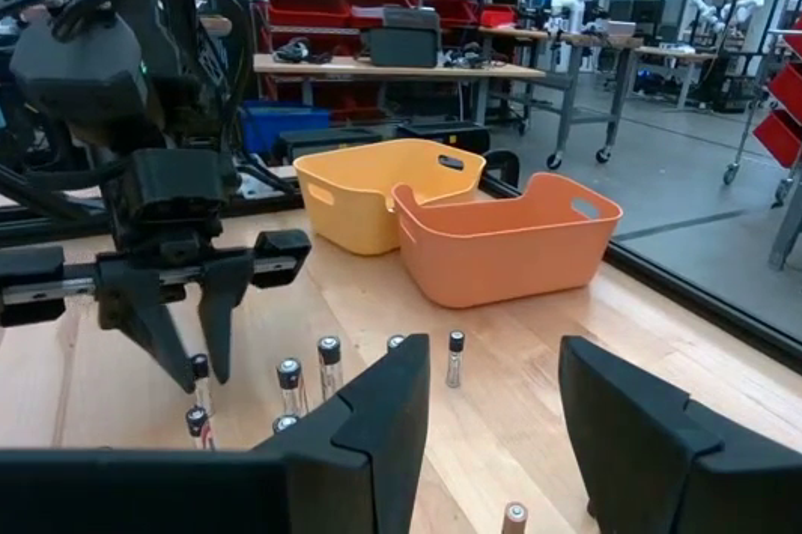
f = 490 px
which direction does the yellow bin located at (x=363, y=209) need to be dragged to reach the orange bin located at (x=503, y=248), right or left? Right.
vertically in the picture, does the yellow bin located at (x=363, y=209) go down or up to reach the battery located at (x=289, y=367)? Down.
Is the orange bin located at (x=503, y=248) down or up from the battery as it appears in the image? Up.
Is the battery currently positioned right of the claw? (Y/N) N.
camera-relative depth of the battery versus the orange bin located at (x=503, y=248): closer or farther? Closer.
With respect to the camera, is the battery moved farther or closer when it's brought to the yellow bin located at (x=363, y=209)? Farther.
